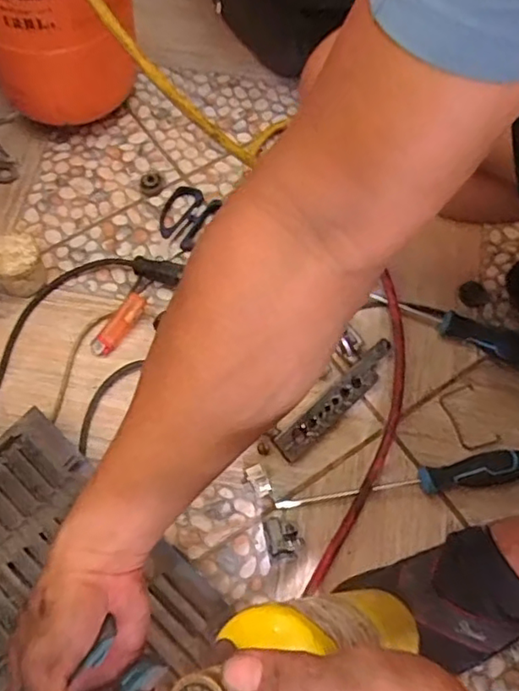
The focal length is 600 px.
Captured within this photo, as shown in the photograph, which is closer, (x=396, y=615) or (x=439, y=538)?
(x=396, y=615)

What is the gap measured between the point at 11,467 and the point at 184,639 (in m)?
0.232

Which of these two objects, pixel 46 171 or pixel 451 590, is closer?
pixel 451 590

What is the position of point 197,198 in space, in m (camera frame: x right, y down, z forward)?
(-0.080, -0.180, 0.744)

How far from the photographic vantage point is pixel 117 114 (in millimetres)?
783

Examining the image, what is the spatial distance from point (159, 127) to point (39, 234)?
22.1cm

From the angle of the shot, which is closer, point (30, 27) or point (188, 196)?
point (30, 27)

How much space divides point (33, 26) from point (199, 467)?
0.520m

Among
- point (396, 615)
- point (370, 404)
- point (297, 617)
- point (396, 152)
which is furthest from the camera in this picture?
point (370, 404)

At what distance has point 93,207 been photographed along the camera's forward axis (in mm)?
736

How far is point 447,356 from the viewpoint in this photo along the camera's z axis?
686mm

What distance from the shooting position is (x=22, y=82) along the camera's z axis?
26.81 inches

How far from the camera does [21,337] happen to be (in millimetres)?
654

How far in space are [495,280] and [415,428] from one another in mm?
216

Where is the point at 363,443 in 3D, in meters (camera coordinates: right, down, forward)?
(0.108, 0.105, 0.640)

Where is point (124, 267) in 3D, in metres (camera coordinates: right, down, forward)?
(-0.160, -0.090, 0.693)

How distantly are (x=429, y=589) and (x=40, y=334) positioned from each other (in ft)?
1.543

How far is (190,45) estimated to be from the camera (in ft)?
2.776

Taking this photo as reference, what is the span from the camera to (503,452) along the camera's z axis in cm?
61.7

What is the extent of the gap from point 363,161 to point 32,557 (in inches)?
18.27

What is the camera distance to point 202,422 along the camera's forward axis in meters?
0.341

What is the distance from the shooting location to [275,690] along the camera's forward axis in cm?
23.4

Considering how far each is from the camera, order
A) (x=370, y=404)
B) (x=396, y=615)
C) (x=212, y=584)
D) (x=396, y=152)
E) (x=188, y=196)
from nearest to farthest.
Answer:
(x=396, y=152) → (x=396, y=615) → (x=212, y=584) → (x=370, y=404) → (x=188, y=196)
